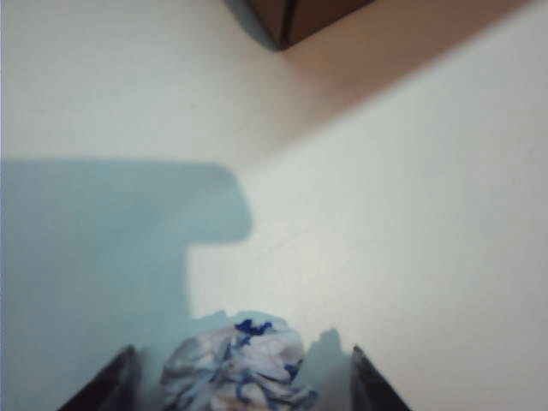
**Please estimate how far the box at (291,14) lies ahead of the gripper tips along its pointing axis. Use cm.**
5.6

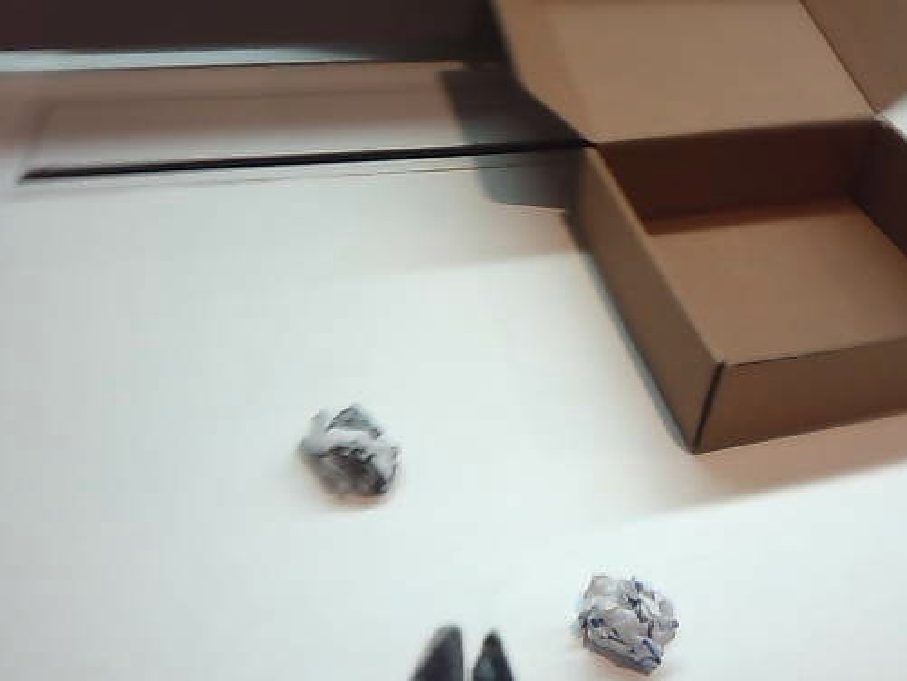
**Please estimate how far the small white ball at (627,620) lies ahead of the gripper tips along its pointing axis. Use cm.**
15.4

